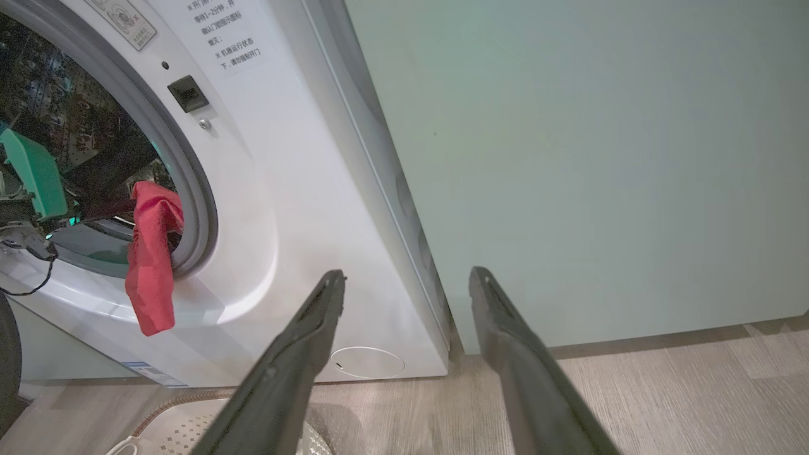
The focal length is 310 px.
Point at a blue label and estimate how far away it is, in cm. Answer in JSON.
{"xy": [152, 373], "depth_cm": 57.8}
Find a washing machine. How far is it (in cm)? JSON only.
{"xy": [271, 252], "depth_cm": 32.6}
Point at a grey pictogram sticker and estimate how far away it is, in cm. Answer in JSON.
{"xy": [124, 19], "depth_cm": 19.4}
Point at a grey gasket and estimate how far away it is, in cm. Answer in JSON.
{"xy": [202, 190], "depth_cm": 28.8}
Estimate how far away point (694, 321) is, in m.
0.35
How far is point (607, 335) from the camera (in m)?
0.38
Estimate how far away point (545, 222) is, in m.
0.27
